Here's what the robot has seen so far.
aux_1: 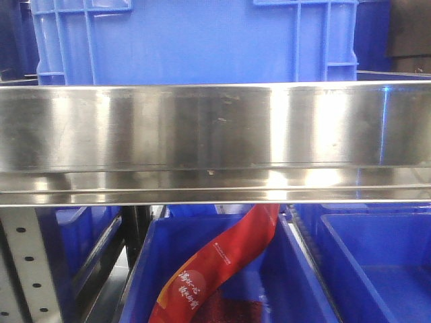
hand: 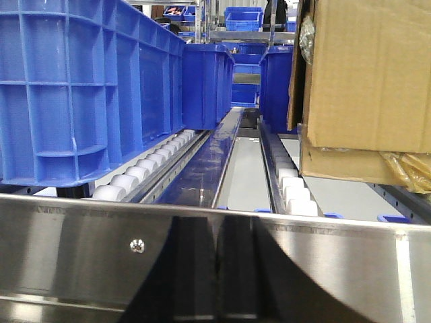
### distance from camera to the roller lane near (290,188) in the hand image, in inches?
The camera sees the roller lane near (290,188) in the hand image at a depth of 12.2 inches.

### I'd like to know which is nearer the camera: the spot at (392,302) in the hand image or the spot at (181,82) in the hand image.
Between the spot at (181,82) in the hand image and the spot at (392,302) in the hand image, the nearer to the camera turns out to be the spot at (392,302) in the hand image.

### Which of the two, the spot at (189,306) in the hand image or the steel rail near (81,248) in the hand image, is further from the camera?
Comparing the steel rail near (81,248) in the hand image and the spot at (189,306) in the hand image, the more distant object is the steel rail near (81,248) in the hand image.

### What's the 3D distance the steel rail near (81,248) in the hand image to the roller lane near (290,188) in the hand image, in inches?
Between the steel rail near (81,248) in the hand image and the roller lane near (290,188) in the hand image, the distance is 7.4 inches.

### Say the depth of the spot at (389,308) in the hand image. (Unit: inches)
The spot at (389,308) in the hand image lies at roughly 7.7 inches from the camera.

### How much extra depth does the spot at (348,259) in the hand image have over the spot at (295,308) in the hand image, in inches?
The depth of the spot at (348,259) in the hand image minus the depth of the spot at (295,308) in the hand image comes out to 4.9 inches.

